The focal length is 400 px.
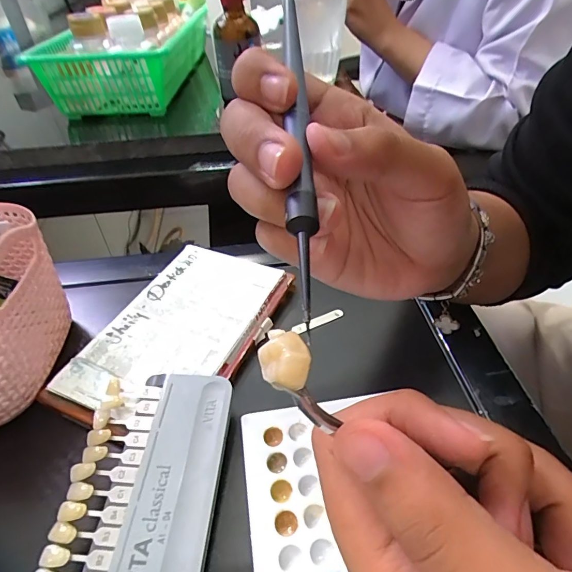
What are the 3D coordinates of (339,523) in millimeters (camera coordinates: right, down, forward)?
(13, 56, 93)

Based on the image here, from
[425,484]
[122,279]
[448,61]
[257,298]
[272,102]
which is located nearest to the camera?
[425,484]

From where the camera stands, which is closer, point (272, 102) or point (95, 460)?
point (272, 102)

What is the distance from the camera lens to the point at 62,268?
0.327 m

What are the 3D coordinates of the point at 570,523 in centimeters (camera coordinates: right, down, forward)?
(7.0, 5.9, 9.8)

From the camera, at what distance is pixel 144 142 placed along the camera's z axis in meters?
0.352

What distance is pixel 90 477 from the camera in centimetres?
18.8

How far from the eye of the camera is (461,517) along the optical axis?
2.96 inches

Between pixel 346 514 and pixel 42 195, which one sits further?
pixel 42 195

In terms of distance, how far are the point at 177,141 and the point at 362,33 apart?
371mm

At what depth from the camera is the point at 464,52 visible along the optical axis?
1.822 feet

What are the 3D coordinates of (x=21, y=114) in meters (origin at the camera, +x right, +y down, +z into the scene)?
(-0.509, -0.329, 0.787)

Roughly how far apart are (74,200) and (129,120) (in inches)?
4.02

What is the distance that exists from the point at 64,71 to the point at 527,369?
50.3 centimetres

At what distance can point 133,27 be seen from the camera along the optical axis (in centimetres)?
36.1

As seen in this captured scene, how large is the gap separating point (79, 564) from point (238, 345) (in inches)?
5.03

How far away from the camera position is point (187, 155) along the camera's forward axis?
35.9cm

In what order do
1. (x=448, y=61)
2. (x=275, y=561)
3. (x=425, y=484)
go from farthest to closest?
(x=448, y=61)
(x=275, y=561)
(x=425, y=484)

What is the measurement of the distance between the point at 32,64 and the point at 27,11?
0.643 meters

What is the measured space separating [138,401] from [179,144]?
9.22 inches

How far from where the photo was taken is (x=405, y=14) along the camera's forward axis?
60.8 centimetres

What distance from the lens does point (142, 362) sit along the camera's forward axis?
0.238m

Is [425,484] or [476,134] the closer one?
[425,484]
